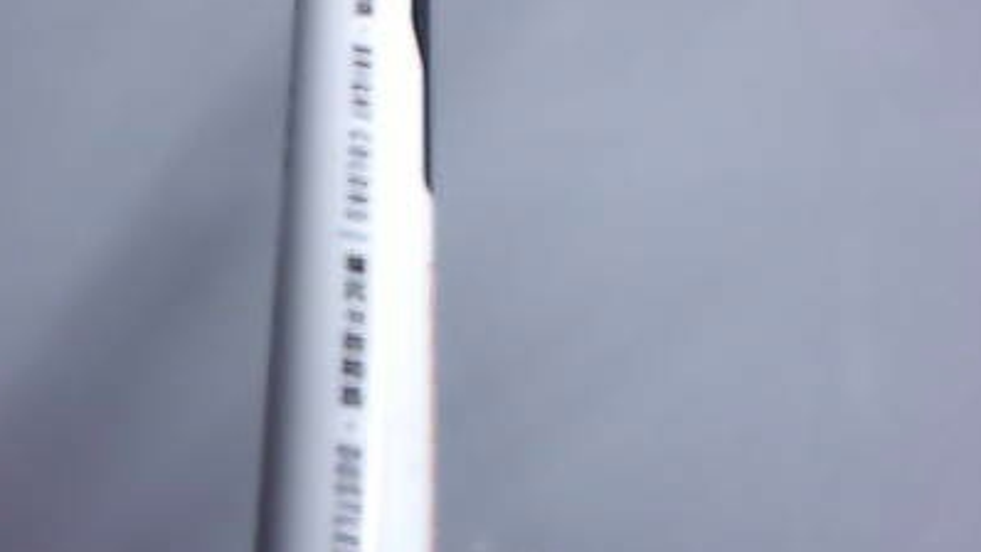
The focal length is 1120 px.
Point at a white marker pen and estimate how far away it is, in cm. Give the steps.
Pixel: (353, 311)
Edge pixels: (278, 272), (435, 285)
Size in the image = √((435 − 278)² + (285 − 272)²) = 158 px
True size ≈ 1.5 cm
Distance = focal length × true size / size in the image = 1120 × 1.5 / 158 = 10.6 cm
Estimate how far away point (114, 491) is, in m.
0.42
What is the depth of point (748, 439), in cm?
33.1
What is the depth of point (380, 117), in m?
0.11
